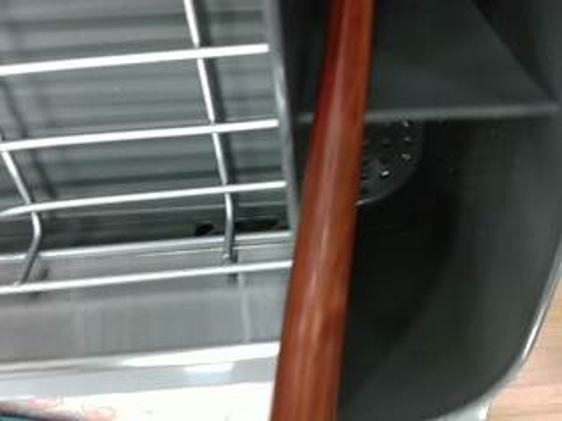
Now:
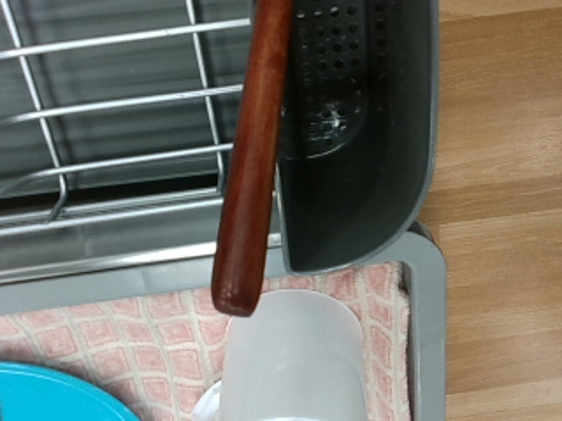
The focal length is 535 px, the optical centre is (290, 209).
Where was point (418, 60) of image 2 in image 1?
[529, 231]
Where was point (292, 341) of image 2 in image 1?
out of view
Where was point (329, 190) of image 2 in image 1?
[363, 273]
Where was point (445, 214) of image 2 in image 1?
hidden
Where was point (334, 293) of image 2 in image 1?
hidden
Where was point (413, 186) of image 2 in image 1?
[489, 362]
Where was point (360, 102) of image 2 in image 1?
[410, 149]
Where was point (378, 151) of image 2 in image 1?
[432, 242]
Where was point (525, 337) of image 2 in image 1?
[547, 347]
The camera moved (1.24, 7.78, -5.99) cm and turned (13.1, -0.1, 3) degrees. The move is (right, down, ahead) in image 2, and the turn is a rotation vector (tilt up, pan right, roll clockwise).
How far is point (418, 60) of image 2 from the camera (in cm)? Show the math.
Match in image 1: (529, 231)
Lens distortion: small
With the camera's turn undone = (529, 231) rotated by (-13.1, 0.1, -3) degrees = (542, 344)
Shift in y = 344 - 60 = 284 px
Pixels from centre = 344 - 209 = 135 px
Depth = (focal length × move down - pixels from centre × move ahead) / shift = (535 × 7.78 - 135 × (-5.99)) / 284 = (4162.3 - (-808.65)) / 284 = 4970.95 / 284 = 17.5 cm
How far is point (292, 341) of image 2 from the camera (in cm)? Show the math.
Match in image 1: out of view, so can't triangulate
Depth ≈ 24.1 cm
